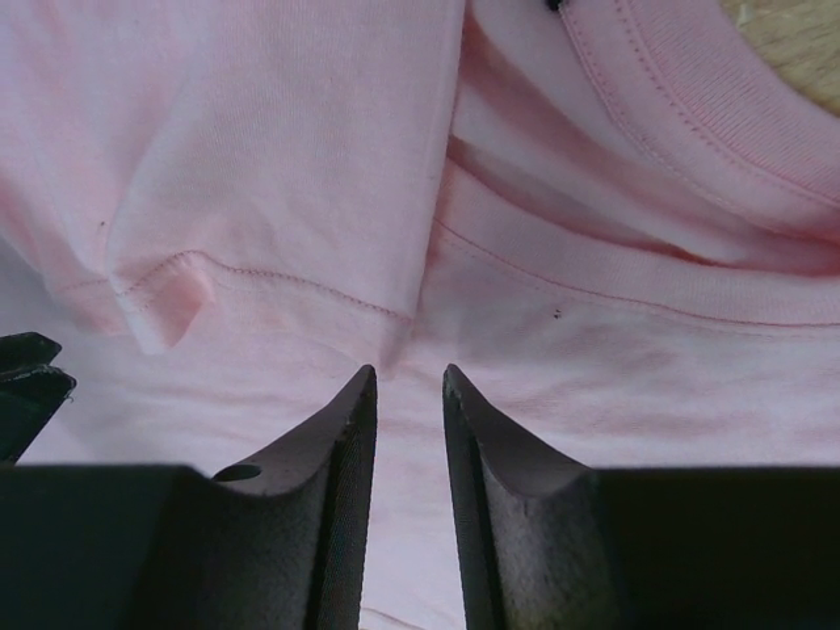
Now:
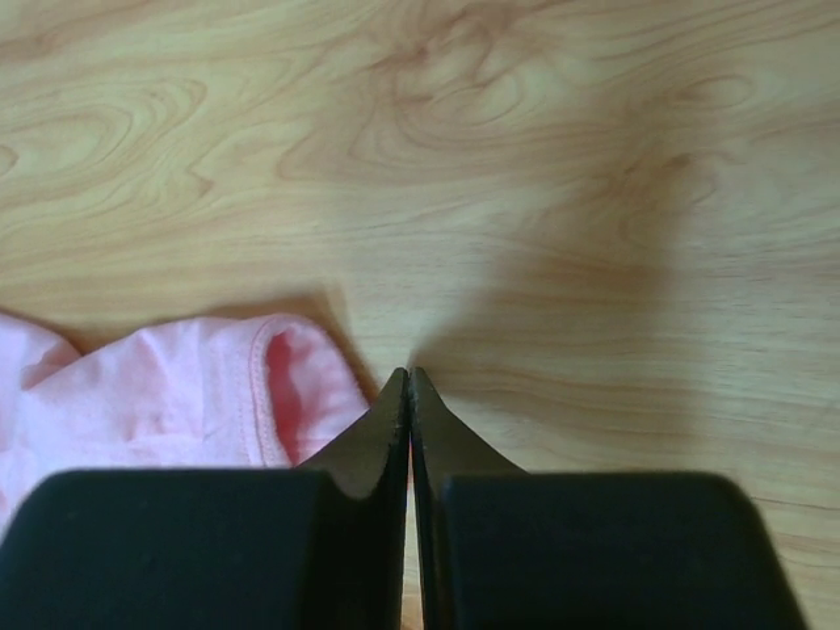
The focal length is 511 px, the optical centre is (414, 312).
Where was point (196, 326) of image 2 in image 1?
out of view
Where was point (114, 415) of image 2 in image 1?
out of view
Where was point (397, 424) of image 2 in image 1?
on the gripper
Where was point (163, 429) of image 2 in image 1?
out of view
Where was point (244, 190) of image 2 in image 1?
out of view
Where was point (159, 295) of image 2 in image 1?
out of view
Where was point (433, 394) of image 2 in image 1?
on the gripper
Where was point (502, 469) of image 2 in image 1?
on the gripper
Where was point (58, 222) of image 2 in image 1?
out of view
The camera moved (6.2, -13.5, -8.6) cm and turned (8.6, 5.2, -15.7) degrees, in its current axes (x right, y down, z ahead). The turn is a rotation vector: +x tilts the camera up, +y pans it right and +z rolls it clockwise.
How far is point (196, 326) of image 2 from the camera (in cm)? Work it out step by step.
In image 1: out of view, so can't triangulate
Depth by eye: about 16.5 cm
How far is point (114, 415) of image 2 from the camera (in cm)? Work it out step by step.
In image 1: out of view, so can't triangulate
Depth by eye: about 18.7 cm
